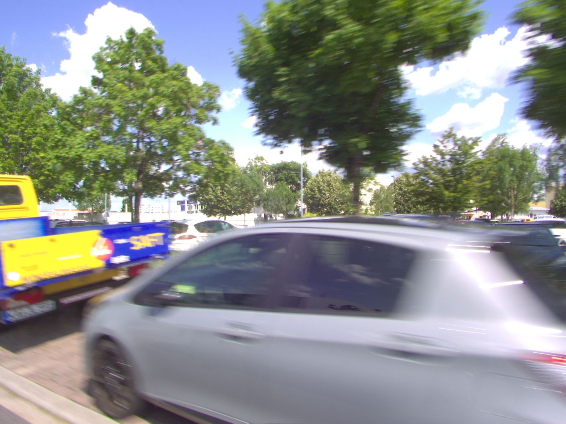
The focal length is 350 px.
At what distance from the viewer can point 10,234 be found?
669 centimetres

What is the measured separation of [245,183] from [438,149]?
13203mm

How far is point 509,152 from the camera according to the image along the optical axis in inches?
1307

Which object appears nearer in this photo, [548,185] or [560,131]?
[560,131]

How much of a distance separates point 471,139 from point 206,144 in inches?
618

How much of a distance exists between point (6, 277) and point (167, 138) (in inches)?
312

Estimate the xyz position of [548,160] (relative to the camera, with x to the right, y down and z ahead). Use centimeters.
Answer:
(1531, -287, 2055)

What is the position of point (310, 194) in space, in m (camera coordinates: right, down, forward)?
(3.47, -2.17, 45.06)

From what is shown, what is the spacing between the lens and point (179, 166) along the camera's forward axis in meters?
13.5

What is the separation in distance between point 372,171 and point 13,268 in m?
7.72

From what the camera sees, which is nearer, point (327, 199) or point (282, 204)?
point (327, 199)

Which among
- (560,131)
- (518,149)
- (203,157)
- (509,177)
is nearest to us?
(560,131)

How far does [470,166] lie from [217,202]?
21640 millimetres

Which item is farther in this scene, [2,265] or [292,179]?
[292,179]

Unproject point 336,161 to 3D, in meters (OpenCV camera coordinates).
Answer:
(1.28, -1.17, 8.39)

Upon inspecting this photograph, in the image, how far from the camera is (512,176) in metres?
34.8

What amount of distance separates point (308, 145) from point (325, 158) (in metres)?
0.52

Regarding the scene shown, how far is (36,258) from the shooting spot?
12.2 ft

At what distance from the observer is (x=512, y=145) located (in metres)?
33.3

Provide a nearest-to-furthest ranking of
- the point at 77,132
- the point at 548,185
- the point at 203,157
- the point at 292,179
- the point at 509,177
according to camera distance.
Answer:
the point at 77,132
the point at 203,157
the point at 548,185
the point at 509,177
the point at 292,179

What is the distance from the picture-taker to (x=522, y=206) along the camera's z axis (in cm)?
3662

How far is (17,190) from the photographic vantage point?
7.37 meters

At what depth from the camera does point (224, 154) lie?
13.3 meters
